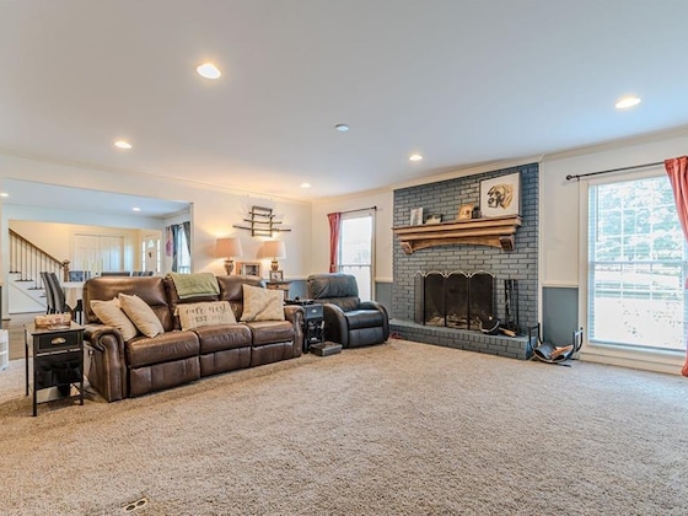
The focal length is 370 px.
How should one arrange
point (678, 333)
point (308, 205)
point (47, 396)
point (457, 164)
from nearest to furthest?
point (47, 396), point (678, 333), point (457, 164), point (308, 205)

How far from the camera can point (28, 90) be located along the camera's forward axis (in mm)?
2927

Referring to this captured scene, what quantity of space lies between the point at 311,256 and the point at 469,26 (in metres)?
6.00

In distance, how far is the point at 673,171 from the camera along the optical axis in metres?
3.92

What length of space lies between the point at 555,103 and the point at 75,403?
4741 mm

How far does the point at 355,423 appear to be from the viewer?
105 inches

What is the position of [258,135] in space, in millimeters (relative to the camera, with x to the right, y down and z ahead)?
(-919, -1313, 3995)

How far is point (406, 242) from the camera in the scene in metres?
6.13

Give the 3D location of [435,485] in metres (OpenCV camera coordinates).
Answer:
(0.47, 1.17, 1.92)

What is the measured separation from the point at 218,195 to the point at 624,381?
602 cm

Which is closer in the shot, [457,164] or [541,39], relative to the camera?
[541,39]

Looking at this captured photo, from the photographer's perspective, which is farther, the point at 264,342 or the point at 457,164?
the point at 457,164

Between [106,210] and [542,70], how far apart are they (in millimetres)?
8870

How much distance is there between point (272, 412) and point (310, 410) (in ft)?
0.96

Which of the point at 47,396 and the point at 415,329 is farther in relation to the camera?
the point at 415,329

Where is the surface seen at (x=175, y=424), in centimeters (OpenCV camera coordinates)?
(-120, 118, 263)

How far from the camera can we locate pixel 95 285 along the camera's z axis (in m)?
3.64

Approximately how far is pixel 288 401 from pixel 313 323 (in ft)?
5.98

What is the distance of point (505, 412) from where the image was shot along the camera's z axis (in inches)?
114

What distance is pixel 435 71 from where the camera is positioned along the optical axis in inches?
107

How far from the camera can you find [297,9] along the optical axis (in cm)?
206

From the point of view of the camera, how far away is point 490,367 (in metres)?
4.13

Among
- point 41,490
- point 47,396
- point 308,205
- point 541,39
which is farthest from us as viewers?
point 308,205
